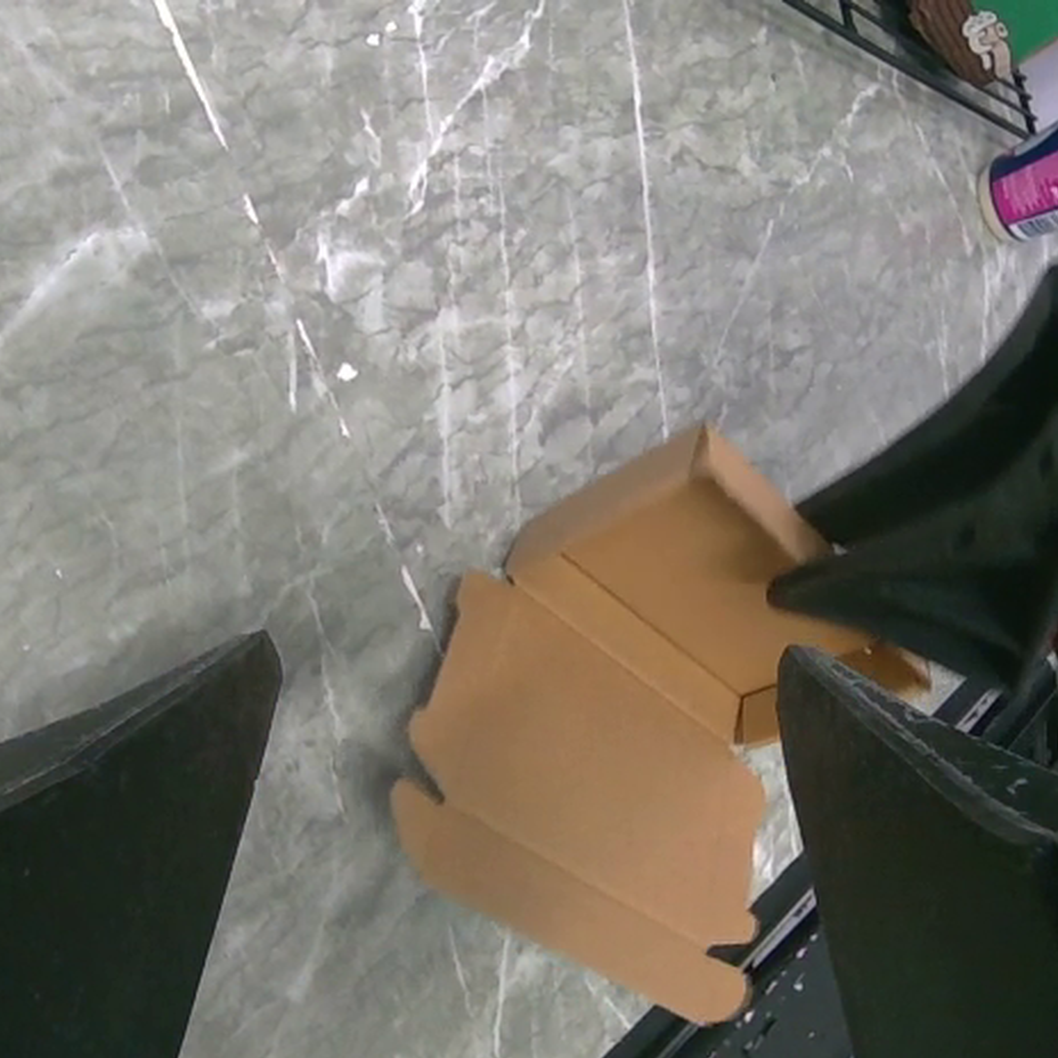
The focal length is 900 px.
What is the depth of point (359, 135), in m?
0.299
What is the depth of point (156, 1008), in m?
0.107
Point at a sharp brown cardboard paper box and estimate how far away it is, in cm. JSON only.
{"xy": [603, 682], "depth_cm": 32.2}
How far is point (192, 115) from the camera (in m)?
0.266
